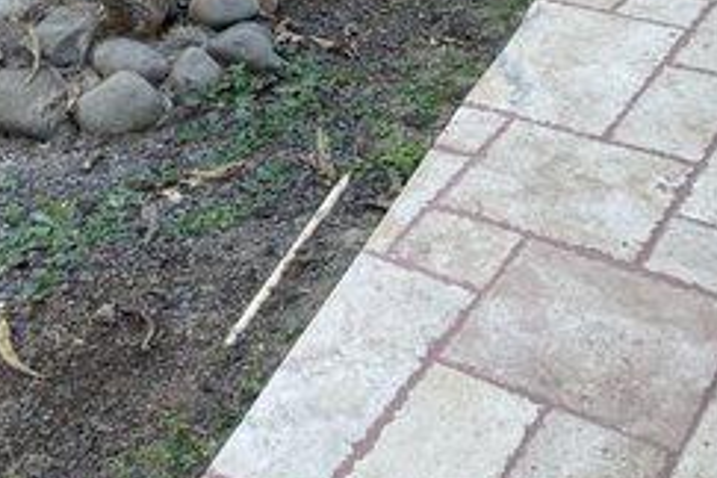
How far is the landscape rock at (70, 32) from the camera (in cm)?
286.9
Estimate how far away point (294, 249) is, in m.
2.214
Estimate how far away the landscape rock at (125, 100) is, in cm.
268.8
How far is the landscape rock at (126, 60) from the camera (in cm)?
281.6
